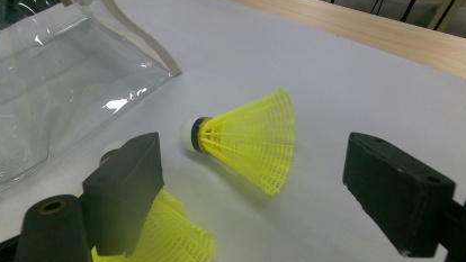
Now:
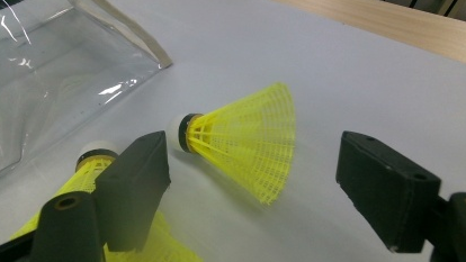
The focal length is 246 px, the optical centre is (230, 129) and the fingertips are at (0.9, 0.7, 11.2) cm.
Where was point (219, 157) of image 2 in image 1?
[227, 155]
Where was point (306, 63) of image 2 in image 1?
[305, 72]
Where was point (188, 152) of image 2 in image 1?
[199, 151]
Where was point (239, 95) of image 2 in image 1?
[243, 100]
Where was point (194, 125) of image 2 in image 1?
[205, 127]
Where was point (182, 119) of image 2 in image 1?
[194, 122]
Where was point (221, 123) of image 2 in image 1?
[229, 125]
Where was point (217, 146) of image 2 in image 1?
[227, 146]
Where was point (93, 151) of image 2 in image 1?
[113, 151]
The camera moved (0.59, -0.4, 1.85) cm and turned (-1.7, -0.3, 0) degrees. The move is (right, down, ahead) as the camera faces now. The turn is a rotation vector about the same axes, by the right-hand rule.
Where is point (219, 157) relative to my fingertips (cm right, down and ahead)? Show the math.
In image 1: (227, 155)
Lens distortion: small
Corrected for the turn = (227, 155) rotated by (1.7, 0.3, 0) degrees = (228, 148)
Disparity in x = 228 - 219 = 9 px, too small to triangulate
Depth ≈ 14.5 cm
Right of the camera = (x - centre x) · depth / focal length = (219 - 230) · 14.5 / 246 = -0.6 cm
Down from the camera = (y - centre y) · depth / focal length = (157 - 129) · 14.5 / 246 = 1.7 cm
From the fingertips = (right, down, depth) - fingertips = (-0.6, 1.7, 14.5) - (0.9, 0.7, 11.2) = (-1.5, 1.0, 3.3) cm
Between the fingers? no
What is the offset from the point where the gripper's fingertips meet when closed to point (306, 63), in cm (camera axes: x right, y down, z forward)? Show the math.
In image 1: (305, 72)
Lens distortion: small
Corrected for the turn = (305, 72) rotated by (1.7, 0.3, 0) degrees = (307, 64)
Disparity in x = 307 - 306 = 1 px, too small to triangulate
Depth ≈ 21.4 cm
Right of the camera = (x - centre x) · depth / focal length = (306 - 230) · 21.4 / 246 = 6.6 cm
Down from the camera = (y - centre y) · depth / focal length = (63 - 129) · 21.4 / 246 = -5.7 cm
From the fingertips = (right, down, depth) - fingertips = (6.6, -5.7, 21.4) - (0.9, 0.7, 11.2) = (5.7, -6.4, 10.2) cm
Between the fingers? no
